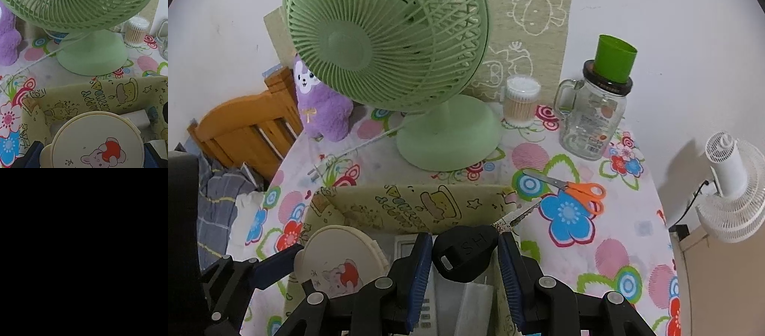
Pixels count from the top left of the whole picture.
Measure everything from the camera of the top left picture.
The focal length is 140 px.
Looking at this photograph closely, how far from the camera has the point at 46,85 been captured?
29.6 cm

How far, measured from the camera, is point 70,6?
156mm

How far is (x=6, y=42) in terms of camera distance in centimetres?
30.1

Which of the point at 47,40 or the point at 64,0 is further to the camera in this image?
the point at 47,40

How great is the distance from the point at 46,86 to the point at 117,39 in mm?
211

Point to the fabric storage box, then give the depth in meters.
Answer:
(66,100), 0.179 meters

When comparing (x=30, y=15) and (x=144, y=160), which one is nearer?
(x=144, y=160)

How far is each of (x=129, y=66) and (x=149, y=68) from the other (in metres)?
0.05

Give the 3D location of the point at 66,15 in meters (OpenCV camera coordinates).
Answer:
(-0.022, -0.089, 0.169)

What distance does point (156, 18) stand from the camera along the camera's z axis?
37.9 centimetres

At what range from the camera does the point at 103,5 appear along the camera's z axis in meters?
0.15

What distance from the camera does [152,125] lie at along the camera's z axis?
21.2 cm

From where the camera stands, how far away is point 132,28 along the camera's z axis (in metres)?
0.33

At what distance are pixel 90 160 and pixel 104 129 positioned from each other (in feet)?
0.08

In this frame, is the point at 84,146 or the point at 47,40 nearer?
the point at 84,146

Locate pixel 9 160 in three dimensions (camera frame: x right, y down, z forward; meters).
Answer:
(-0.133, 0.129, 0.201)

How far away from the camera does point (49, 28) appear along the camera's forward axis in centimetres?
21.0

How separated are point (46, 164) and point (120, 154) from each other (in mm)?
57
